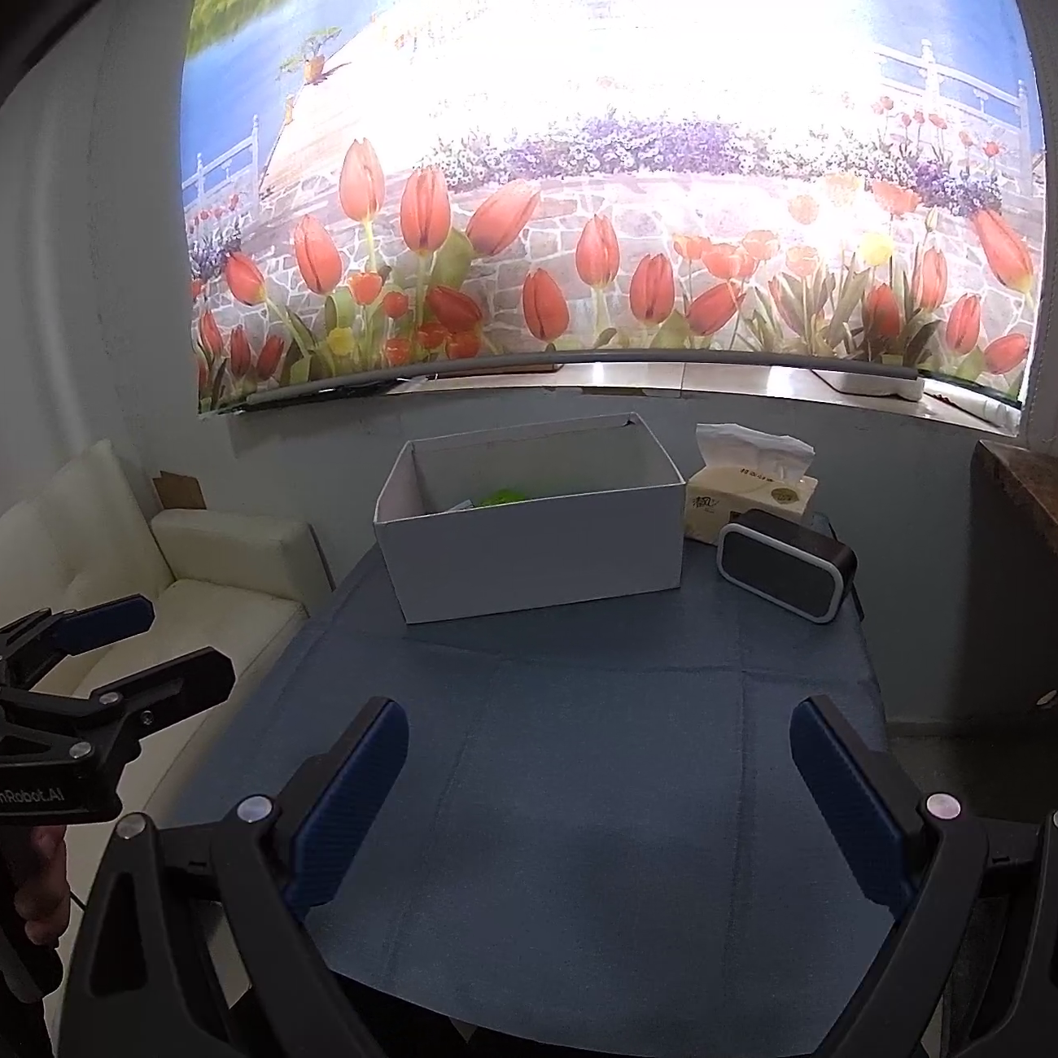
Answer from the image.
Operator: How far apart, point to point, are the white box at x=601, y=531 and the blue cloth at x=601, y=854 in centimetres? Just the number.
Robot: 27.4
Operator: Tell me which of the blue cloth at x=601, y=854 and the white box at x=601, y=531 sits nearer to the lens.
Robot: blue cloth
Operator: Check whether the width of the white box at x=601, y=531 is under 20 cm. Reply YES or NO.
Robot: NO
